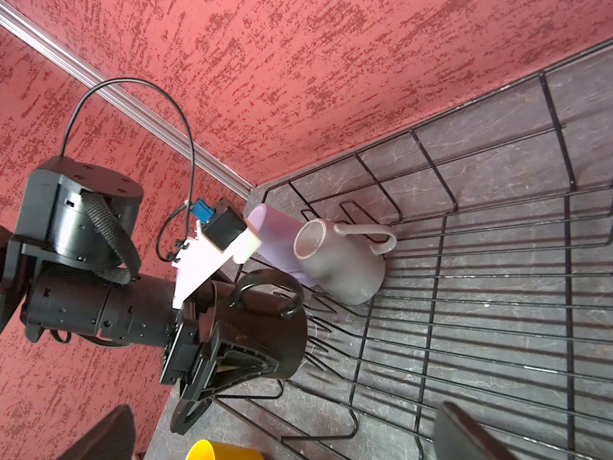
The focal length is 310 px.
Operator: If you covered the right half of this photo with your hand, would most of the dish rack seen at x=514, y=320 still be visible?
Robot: no
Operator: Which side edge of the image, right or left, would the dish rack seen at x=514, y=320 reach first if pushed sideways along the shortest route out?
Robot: right
